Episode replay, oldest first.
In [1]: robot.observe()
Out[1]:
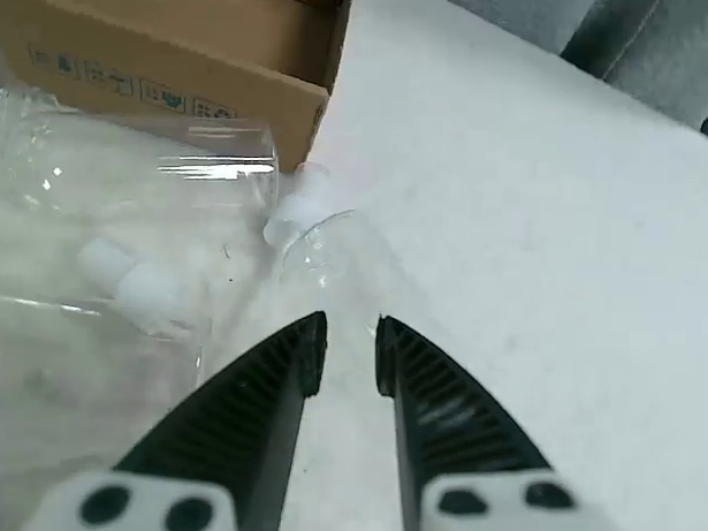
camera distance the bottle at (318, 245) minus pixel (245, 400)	168 mm
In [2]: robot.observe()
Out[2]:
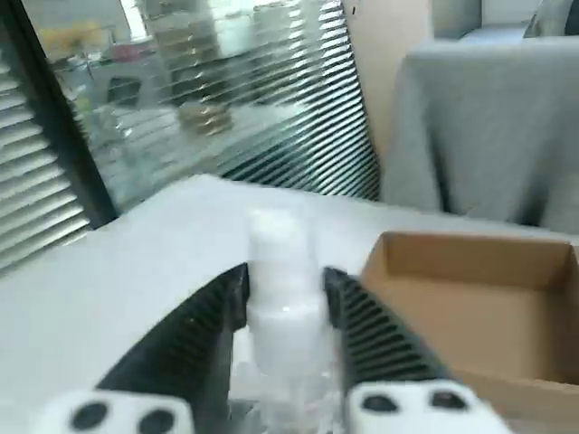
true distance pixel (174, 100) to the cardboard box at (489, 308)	685 mm
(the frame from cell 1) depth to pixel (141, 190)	253 mm
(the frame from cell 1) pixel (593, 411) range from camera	272 mm
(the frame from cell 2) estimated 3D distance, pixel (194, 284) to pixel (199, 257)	70 mm
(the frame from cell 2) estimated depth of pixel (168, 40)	786 mm
